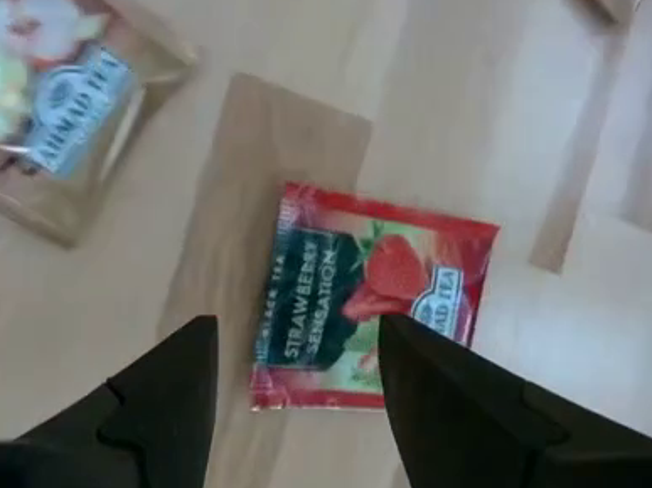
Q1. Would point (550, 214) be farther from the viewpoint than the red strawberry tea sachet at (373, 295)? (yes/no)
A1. yes

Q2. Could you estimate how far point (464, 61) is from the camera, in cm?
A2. 18.2 centimeters

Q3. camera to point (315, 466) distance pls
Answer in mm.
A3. 175 millimeters

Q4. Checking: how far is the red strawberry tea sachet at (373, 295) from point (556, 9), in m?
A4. 0.116 meters

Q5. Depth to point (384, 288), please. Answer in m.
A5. 0.173 meters

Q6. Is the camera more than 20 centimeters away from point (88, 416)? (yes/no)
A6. no

